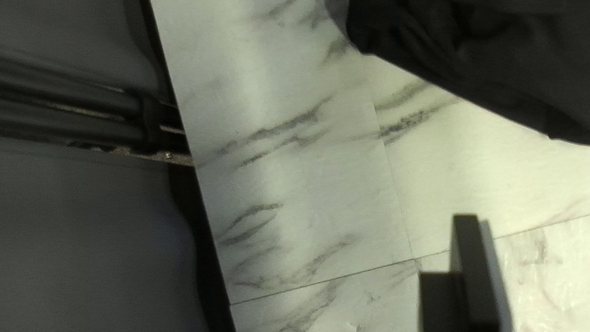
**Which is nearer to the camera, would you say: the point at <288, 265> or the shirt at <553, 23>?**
the shirt at <553, 23>

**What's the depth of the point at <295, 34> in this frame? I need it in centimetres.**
about 53.7 centimeters

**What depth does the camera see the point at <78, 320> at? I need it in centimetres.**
about 42.6 centimeters

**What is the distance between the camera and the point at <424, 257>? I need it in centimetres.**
about 49.1 centimeters

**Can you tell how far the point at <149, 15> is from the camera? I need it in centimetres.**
about 58.2 centimeters

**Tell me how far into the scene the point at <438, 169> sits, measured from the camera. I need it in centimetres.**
about 49.2 centimeters

